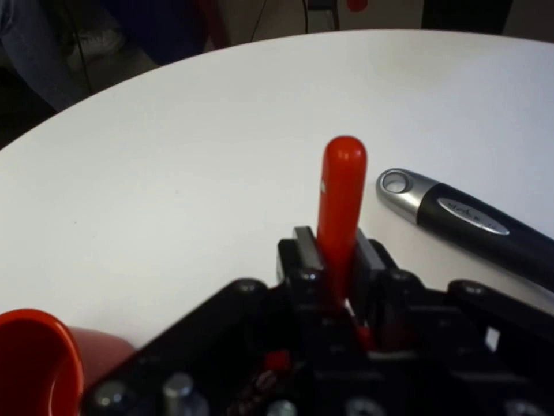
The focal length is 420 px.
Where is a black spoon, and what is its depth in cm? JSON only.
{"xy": [502, 241], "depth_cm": 22.5}
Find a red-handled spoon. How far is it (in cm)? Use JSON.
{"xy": [342, 178], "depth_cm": 13.8}
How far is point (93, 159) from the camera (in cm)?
36.6
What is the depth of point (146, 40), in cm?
131.4
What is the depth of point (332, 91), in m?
0.317
